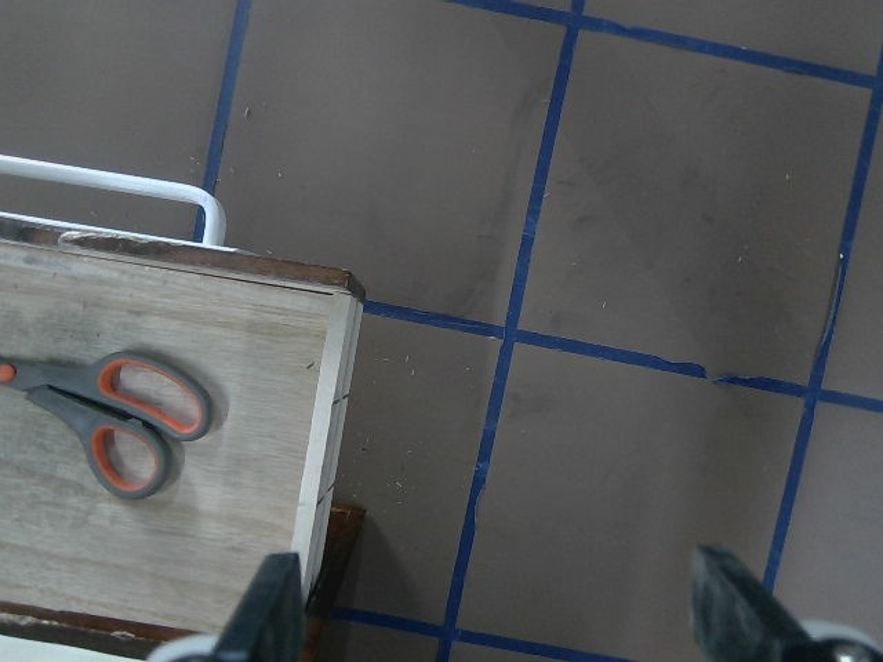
<question>Which vertical adjustment, up or down in the camera picture, aims the jaws straight at the white bar handle?
A) up
B) down</question>
<answer>A)</answer>
<question>Given the gripper's current pointing direction, how far ahead of the fingertips is the white bar handle?
A) 55 millimeters
B) 102 millimeters
C) 187 millimeters</question>
<answer>C)</answer>
<question>Tell the distance of the fingers tips to the scissors at [84, 396].
A) 292 millimeters
B) 482 millimeters</question>
<answer>A)</answer>
<question>how far left-right is the white bar handle relative to the hand
A) right 240 millimeters
B) left 240 millimeters</question>
<answer>B)</answer>
